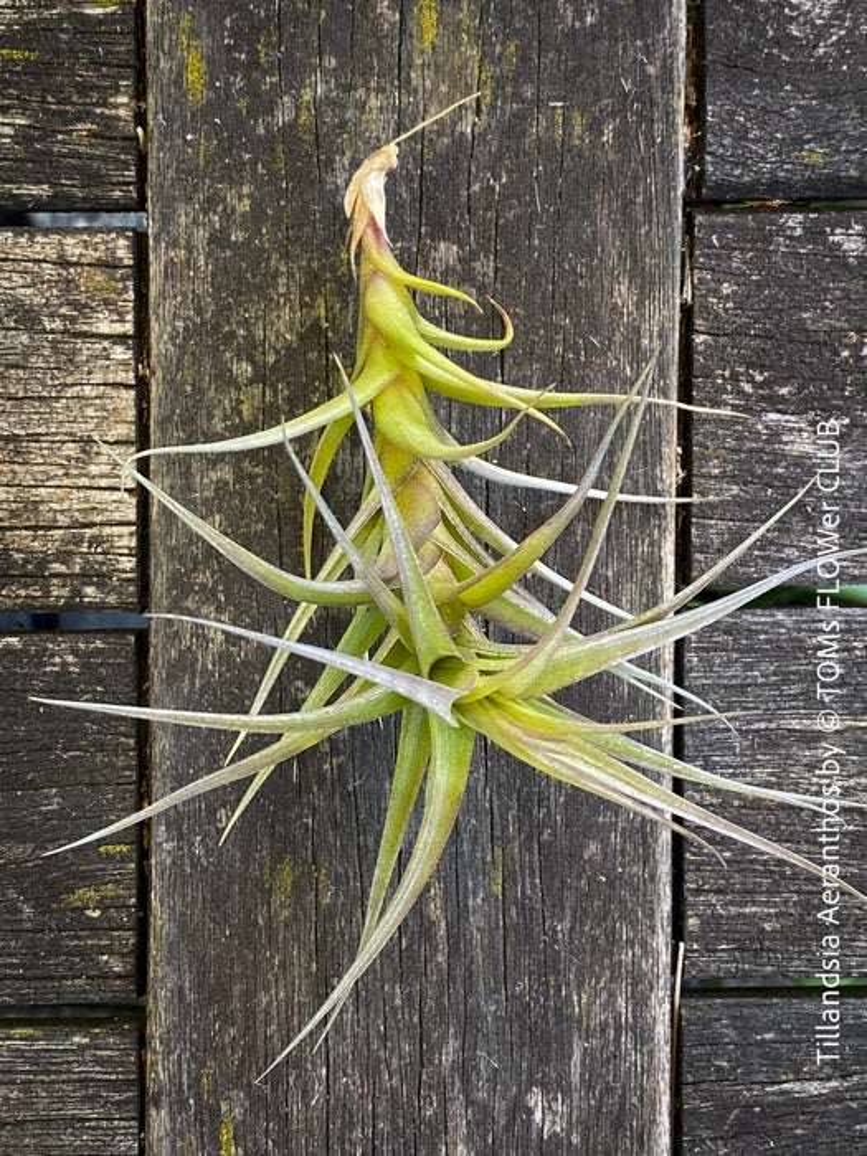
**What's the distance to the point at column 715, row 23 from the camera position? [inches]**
11.3 inches

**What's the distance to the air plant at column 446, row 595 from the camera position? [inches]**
8.7 inches

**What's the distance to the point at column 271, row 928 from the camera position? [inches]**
11.3 inches

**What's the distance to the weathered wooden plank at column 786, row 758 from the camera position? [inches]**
11.7 inches

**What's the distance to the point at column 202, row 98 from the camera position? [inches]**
11.0 inches

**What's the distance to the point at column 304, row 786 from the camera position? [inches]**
11.3 inches

